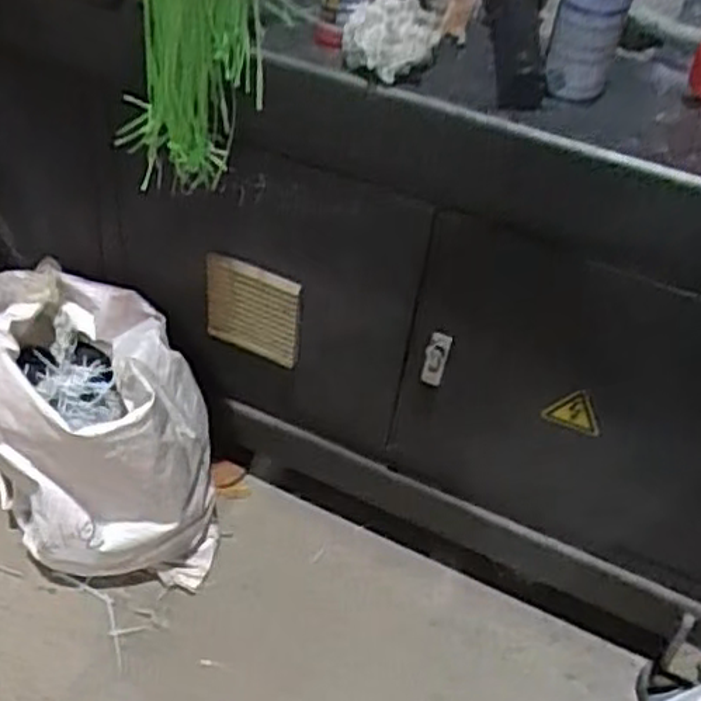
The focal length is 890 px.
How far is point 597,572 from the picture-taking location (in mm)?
1295

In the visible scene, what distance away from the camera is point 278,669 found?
1.31m

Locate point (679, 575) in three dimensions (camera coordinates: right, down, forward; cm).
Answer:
(44.3, 30.7, 124.9)

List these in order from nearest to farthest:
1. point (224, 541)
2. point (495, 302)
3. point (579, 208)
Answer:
point (579, 208), point (495, 302), point (224, 541)

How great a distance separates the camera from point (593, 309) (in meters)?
1.05

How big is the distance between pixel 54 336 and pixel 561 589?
0.88m

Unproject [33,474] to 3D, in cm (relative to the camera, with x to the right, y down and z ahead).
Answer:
(-46.1, 17.8, 125.0)

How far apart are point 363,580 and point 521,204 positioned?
70.8 cm

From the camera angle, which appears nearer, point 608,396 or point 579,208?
point 579,208

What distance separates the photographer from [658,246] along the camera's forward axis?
93.3 centimetres

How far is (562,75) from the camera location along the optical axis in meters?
0.90

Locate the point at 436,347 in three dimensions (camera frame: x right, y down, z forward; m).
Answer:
(0.107, -0.002, 1.168)

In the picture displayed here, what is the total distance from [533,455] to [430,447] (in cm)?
16.0

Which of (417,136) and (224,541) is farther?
(224,541)

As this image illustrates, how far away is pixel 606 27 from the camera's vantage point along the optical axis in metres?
0.87

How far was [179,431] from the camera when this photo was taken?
4.103 ft

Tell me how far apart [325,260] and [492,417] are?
0.32 metres

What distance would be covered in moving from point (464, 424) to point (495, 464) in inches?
3.09

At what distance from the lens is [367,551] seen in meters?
1.47

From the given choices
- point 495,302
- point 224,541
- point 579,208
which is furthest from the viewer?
point 224,541

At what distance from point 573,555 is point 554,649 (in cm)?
18.1

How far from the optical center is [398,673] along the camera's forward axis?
1314 mm
